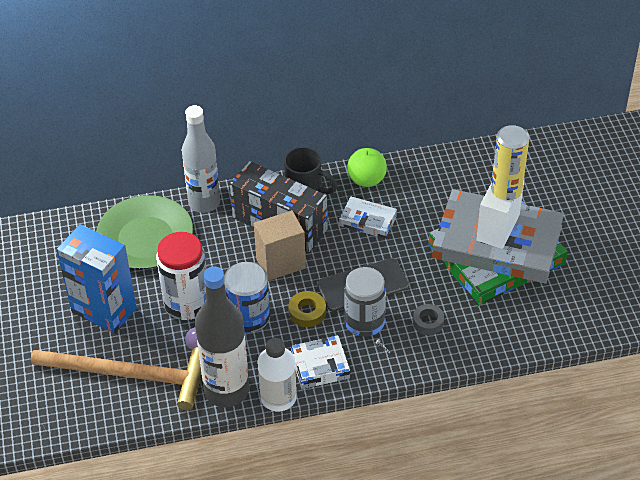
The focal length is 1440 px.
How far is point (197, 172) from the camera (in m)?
2.57
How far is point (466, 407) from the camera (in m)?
3.38
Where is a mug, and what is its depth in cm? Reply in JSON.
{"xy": [307, 169], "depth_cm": 269.3}
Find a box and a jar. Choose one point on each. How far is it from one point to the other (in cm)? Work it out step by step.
Box: at (97, 278), depth ≈ 237.1 cm
Jar: at (364, 301), depth ≈ 239.0 cm
Difference across the image ≈ 44.3 cm
Depth difference = 239.0 − 237.1 = 1.9 cm
Total distance = √(difference across the image² + depth difference²) = √(44.3² + 1.9²) = 44.3 cm
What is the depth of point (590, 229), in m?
2.61
